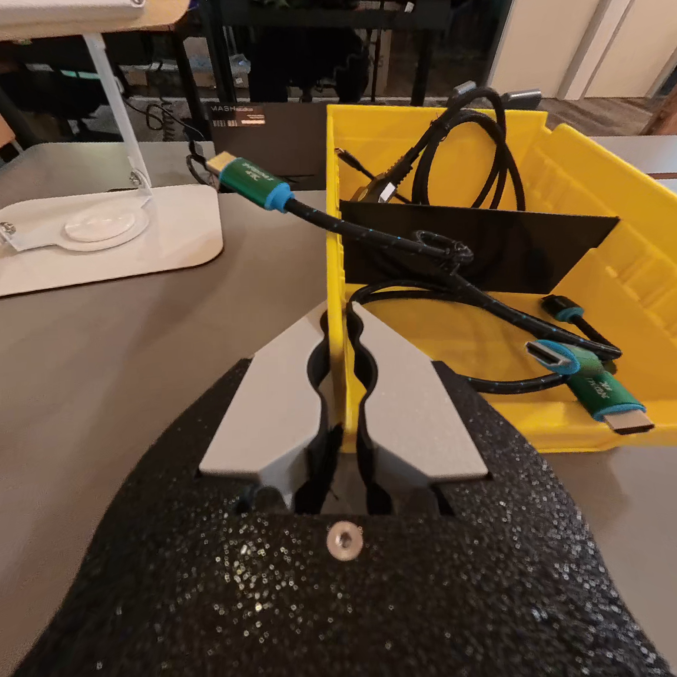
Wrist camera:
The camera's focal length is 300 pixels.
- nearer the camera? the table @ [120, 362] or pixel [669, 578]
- Pixel [669, 578]
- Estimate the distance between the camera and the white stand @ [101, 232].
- 29.4 cm
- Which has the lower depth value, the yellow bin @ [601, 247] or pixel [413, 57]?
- The yellow bin @ [601, 247]
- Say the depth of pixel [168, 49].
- 207.4 cm
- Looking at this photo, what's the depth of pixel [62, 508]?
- 15.9 cm
